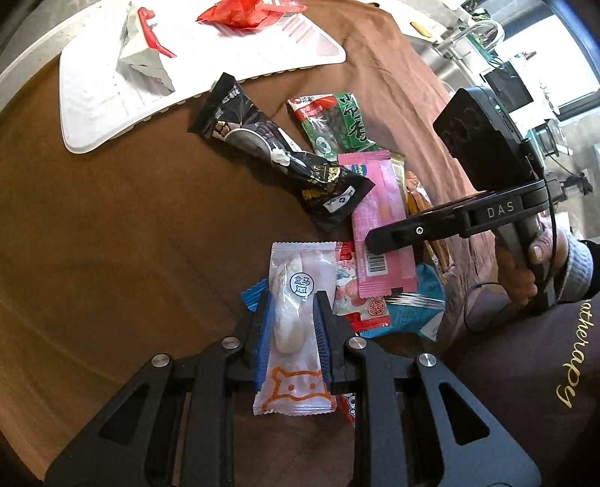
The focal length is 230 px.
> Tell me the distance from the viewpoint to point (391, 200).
I'd estimate 0.184 m.
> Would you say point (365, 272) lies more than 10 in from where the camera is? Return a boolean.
false
